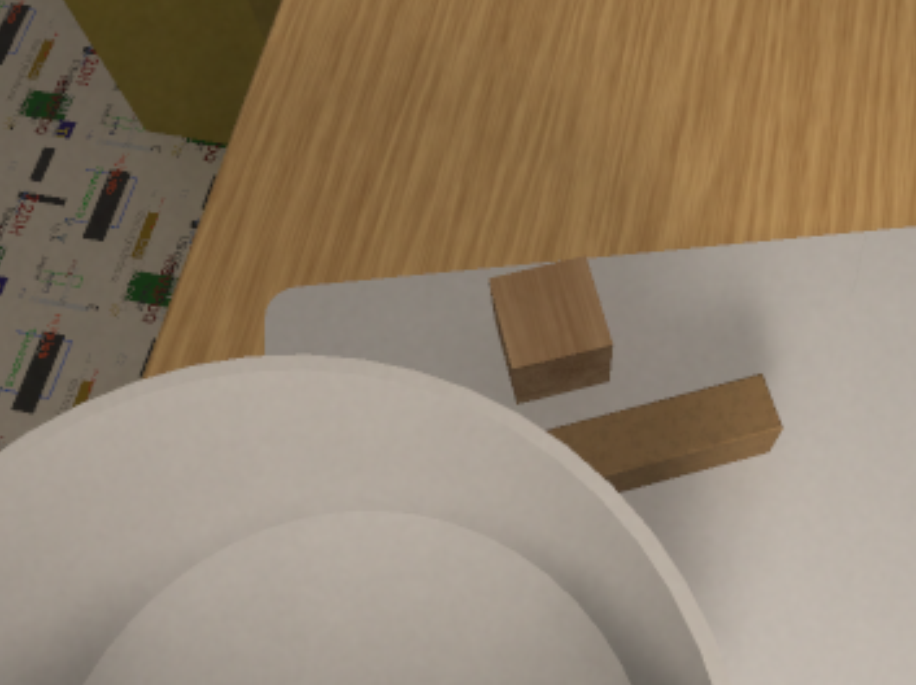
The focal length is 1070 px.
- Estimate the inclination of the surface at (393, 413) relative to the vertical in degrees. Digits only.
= 1
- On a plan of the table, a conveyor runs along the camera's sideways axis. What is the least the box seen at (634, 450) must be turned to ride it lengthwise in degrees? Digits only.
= 13
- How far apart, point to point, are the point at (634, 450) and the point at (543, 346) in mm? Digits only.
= 45
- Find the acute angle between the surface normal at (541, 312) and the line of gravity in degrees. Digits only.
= 0
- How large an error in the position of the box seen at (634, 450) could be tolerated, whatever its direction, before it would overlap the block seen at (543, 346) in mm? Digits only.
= 20
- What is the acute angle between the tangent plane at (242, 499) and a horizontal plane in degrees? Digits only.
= 84
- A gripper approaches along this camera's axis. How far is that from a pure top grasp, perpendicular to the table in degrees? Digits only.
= 24
